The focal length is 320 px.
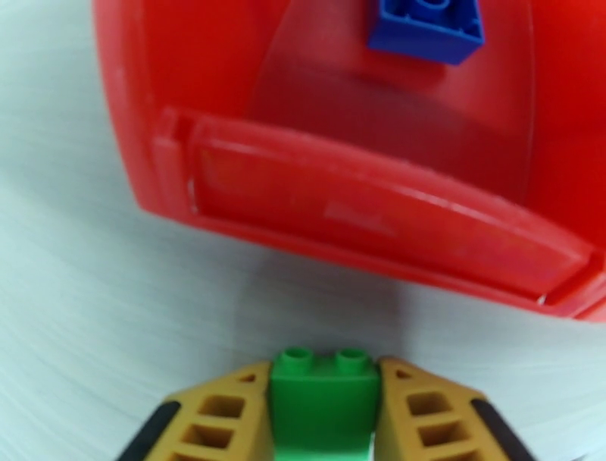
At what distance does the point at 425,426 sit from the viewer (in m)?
0.05

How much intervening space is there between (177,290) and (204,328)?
0.049ft

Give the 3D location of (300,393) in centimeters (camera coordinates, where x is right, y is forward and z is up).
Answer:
(-0.5, 7.3, -4.5)

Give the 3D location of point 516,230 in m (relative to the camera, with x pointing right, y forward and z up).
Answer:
(0.037, 0.050, -0.002)

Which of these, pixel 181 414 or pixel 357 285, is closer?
pixel 181 414

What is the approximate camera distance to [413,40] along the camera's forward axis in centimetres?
7.6

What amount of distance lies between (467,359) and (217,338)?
3.46 inches

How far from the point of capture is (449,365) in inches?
3.84

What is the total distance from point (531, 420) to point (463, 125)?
0.475ft

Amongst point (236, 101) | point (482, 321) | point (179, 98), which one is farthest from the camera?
point (482, 321)

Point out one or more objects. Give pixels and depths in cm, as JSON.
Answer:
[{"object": "green brick", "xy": [325, 387], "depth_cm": 7.4}, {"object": "red tray", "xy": [363, 220], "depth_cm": 5.5}]

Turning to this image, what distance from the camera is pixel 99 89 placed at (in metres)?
0.09

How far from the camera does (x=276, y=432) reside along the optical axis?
72 mm

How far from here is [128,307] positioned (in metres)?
0.09

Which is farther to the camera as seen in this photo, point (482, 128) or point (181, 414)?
point (482, 128)

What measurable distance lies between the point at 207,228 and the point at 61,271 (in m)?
0.08

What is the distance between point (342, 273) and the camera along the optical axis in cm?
9.3

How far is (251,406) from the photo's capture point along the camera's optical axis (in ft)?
0.20
